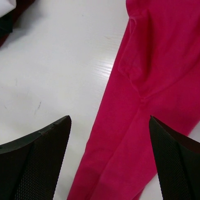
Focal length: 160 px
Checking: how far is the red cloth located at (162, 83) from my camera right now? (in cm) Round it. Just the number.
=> 25
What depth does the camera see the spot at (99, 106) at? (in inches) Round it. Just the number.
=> 13
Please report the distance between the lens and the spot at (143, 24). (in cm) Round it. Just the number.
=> 25
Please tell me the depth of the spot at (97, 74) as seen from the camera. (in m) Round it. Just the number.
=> 0.32
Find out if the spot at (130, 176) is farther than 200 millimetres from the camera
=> yes
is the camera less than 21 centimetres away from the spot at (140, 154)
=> no
